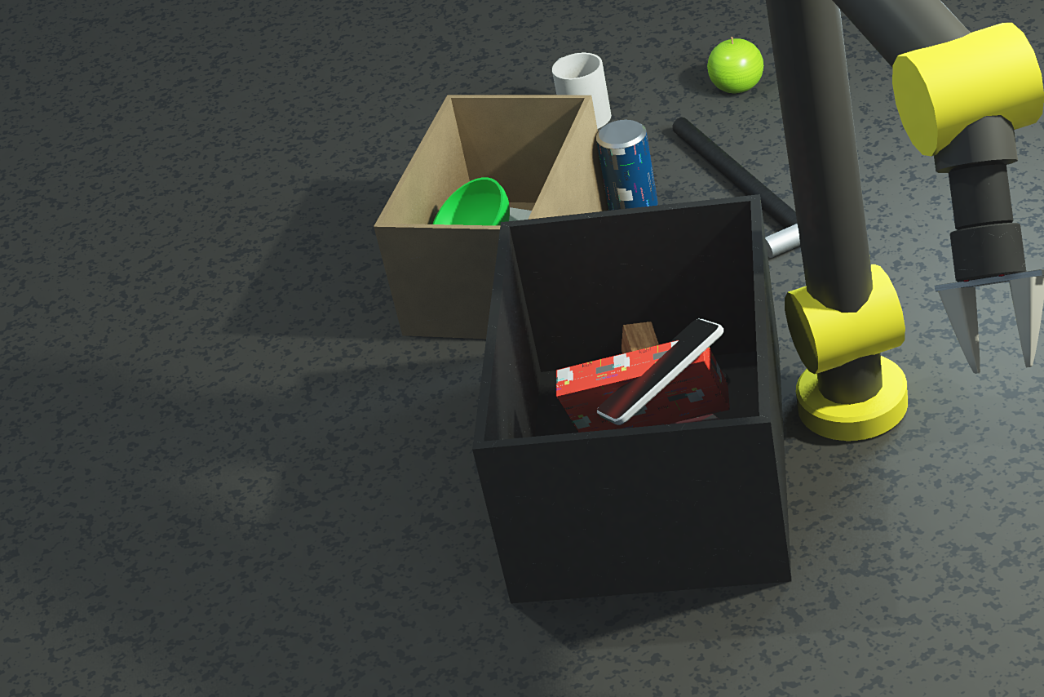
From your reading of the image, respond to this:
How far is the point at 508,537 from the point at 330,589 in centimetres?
24.4

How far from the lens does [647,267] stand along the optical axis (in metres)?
2.405

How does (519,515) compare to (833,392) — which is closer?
(519,515)

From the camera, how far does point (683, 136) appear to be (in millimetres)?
2849

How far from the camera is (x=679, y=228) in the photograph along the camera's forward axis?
2.369 meters

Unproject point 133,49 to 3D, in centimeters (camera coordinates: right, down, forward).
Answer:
(-63.5, -48.8, 337.5)

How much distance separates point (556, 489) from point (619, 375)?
0.177 m

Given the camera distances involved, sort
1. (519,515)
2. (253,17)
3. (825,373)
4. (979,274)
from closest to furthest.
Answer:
(979,274) → (519,515) → (825,373) → (253,17)

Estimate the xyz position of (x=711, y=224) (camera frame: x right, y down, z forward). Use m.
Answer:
(0.217, -0.141, 2.363)

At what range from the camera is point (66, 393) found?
8.706 ft

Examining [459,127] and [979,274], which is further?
[459,127]

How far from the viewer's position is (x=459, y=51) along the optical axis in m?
3.180

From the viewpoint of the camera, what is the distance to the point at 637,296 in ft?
7.981

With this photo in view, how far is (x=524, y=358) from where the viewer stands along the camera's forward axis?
240.0 cm

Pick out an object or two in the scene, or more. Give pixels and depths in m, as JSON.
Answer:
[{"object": "mug", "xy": [583, 81], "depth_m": 2.884}, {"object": "box", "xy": [665, 407], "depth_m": 2.252}]

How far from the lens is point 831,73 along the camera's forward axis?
6.855 ft

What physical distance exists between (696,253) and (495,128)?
1.532 ft

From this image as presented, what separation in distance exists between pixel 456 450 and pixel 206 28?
123.6 cm
